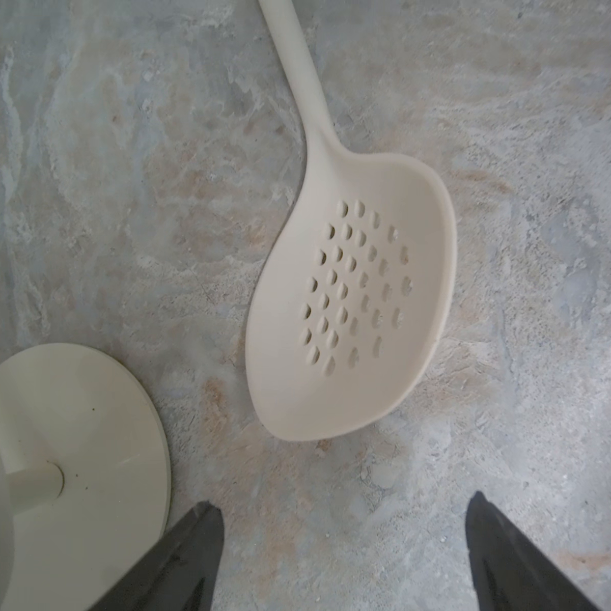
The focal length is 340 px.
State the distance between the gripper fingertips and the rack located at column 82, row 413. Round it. 0.16 m
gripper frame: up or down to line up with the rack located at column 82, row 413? down
